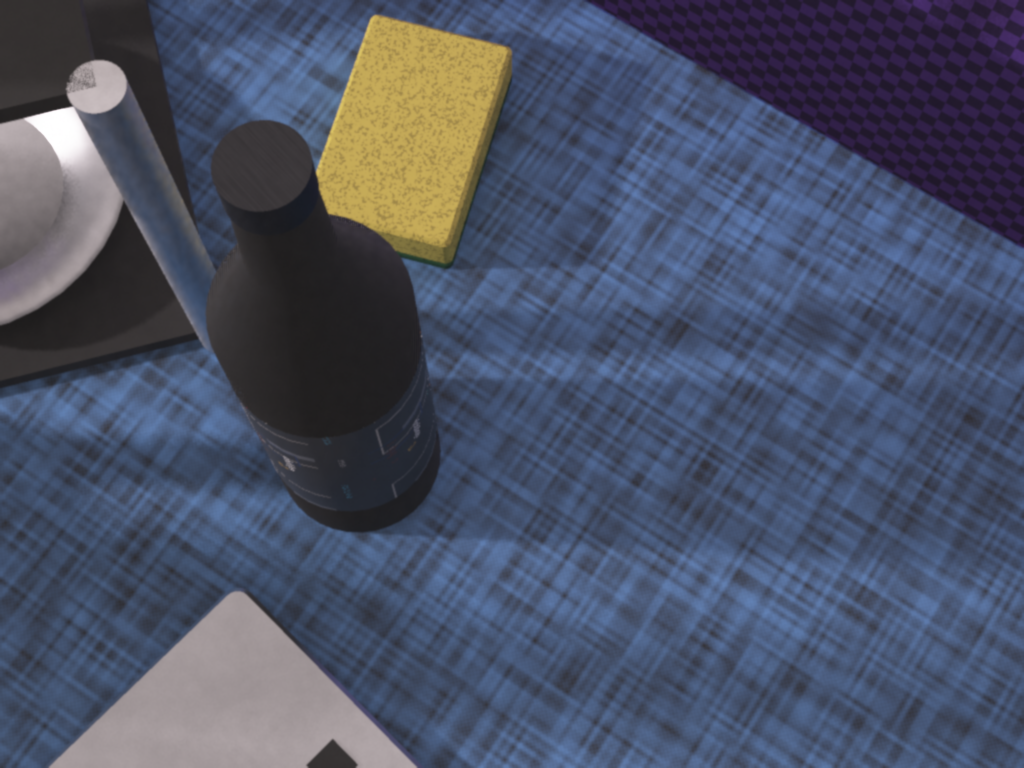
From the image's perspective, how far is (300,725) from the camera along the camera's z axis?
0.71m

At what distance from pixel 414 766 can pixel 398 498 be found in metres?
0.12

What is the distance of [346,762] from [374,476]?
5.17 inches

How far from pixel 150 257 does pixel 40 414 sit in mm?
92

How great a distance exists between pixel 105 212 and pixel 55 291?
46 millimetres

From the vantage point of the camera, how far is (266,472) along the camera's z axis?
761mm

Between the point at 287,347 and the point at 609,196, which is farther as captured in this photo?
the point at 609,196

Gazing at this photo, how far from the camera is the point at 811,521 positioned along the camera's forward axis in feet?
2.46

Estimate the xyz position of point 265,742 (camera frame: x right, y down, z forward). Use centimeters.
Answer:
(-10.8, 15.7, 70.9)

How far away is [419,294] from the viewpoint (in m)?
0.79

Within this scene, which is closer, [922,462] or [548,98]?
[922,462]

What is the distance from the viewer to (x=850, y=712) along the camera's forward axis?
0.72 meters

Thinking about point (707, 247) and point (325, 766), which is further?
point (707, 247)

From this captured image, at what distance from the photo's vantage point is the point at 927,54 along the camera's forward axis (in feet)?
3.21

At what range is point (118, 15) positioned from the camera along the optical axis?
0.83 metres

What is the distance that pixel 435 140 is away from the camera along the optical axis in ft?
2.57

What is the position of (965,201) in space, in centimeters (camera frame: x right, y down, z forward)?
(30.5, -12.3, 109.2)
